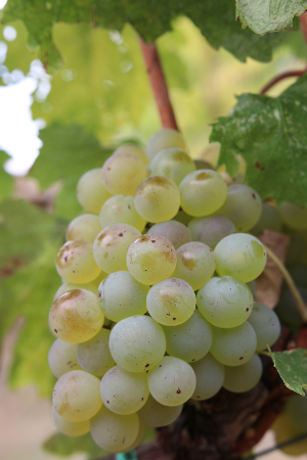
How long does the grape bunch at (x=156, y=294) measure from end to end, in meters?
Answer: 0.100 m
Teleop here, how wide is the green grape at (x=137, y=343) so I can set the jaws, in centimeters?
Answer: 1.7 cm
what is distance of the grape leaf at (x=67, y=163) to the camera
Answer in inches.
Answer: 10.9 in
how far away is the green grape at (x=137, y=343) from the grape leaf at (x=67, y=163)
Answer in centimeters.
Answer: 13.1 cm
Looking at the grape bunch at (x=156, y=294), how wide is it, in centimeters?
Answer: 7.0 cm
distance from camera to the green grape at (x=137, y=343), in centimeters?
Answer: 16.8 cm
